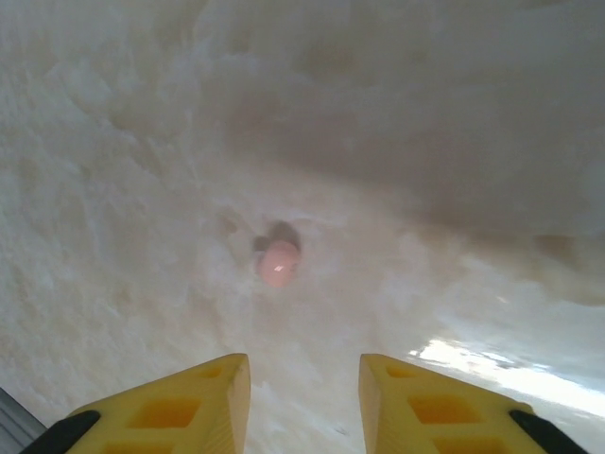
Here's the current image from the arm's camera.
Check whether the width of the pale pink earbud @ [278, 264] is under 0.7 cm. No.
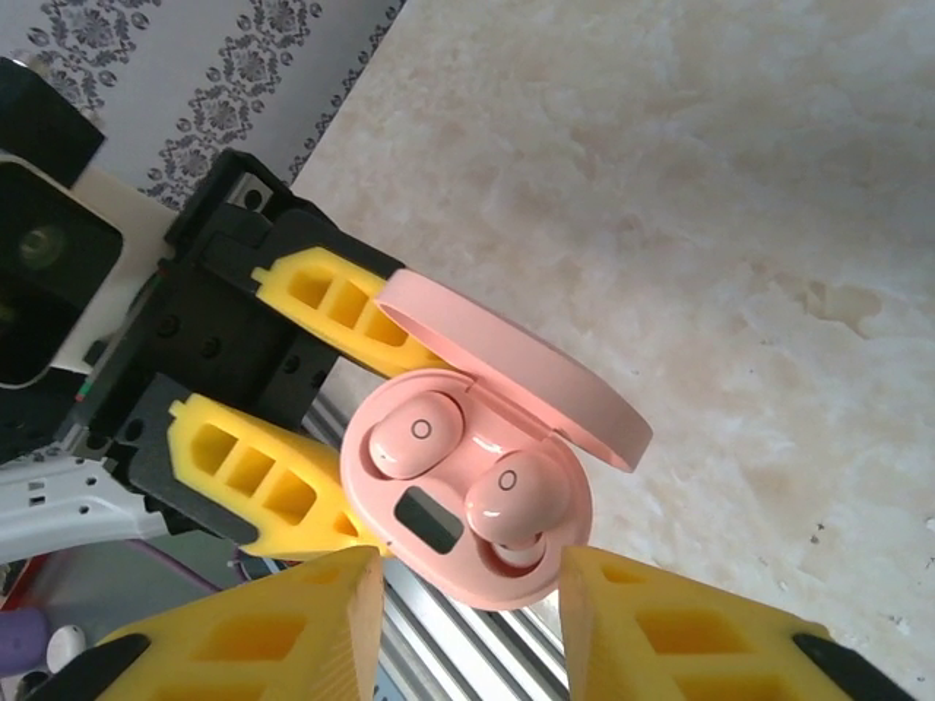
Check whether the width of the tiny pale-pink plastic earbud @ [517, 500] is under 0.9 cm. No.
